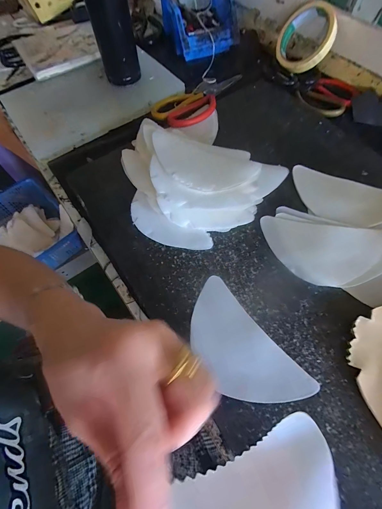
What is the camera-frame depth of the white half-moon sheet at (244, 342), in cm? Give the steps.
Opposite edges: (205, 282), (311, 396)
Actual span parallel to the image plane ≈ 16.0 cm
Span in the image = √((311 − 205)² + (396 − 282)²) = 156 px
Focal length ≈ 240 px
Distance = focal length × actual span / span in the image = 240 × 16.0 / 156 = 24.6 cm
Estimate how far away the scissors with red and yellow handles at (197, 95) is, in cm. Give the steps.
Opposite edges: (152, 117), (240, 74)
Actual span parallel to the image plane ≈ 17.7 cm
Span in the image = √((240 − 152)² + (117 − 74)²) = 98 px
Distance = focal length × actual span / span in the image = 240 × 17.7 / 98 = 43.3 cm
